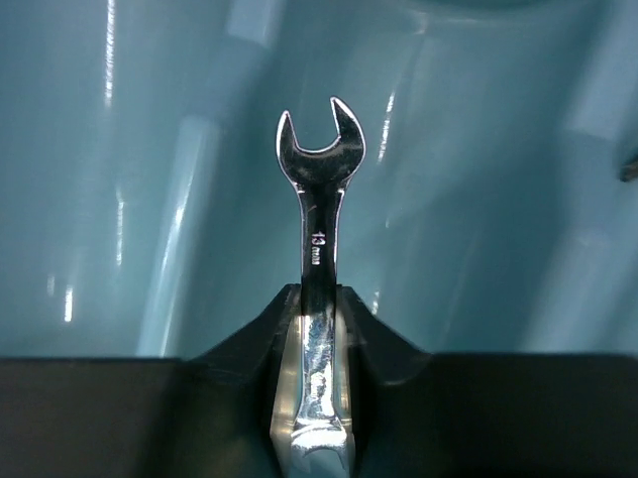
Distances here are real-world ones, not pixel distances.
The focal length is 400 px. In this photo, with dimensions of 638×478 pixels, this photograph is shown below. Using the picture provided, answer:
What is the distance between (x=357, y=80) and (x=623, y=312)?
15.6 cm

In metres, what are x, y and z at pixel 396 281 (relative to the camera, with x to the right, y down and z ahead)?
(0.035, 0.020, 0.182)

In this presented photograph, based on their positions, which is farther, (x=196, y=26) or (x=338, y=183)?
(x=196, y=26)

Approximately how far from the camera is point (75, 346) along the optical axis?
0.645ft

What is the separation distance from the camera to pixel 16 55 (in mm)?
162

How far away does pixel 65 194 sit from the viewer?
18.1 centimetres

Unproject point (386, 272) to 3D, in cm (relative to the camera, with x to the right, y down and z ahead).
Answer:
(3.1, 1.5, 18.2)

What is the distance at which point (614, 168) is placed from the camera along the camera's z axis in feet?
0.54

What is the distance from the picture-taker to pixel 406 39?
0.16 metres

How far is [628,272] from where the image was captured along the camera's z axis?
17.3 centimetres

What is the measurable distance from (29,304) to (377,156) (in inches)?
7.01

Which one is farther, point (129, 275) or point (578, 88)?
point (129, 275)

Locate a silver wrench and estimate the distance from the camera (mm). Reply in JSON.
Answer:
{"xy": [319, 220], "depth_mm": 123}

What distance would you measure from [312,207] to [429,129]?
0.08m

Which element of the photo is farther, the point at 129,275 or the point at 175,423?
the point at 129,275

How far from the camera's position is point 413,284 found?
0.18 m

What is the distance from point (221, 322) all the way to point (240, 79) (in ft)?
0.36

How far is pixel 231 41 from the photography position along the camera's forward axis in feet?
0.54
